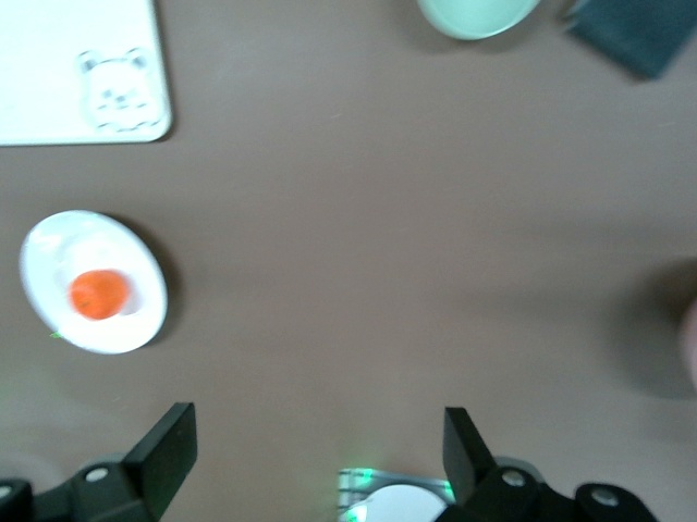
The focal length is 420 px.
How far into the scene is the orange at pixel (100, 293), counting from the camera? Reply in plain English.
23.3in, roughly.
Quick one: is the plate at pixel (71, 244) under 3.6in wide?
No.
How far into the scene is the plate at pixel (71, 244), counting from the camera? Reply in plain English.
Close to 24.6in.
